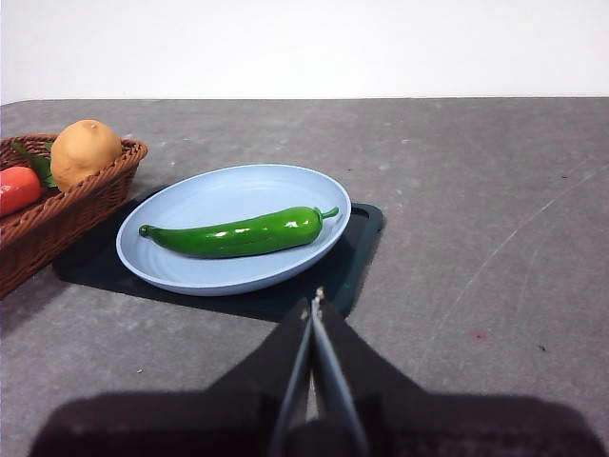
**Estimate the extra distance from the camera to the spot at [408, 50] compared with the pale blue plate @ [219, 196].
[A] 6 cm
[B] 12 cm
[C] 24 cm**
C

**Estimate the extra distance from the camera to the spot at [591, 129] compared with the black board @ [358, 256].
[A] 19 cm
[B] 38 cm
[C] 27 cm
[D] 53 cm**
A

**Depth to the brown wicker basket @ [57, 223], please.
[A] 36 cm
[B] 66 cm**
A

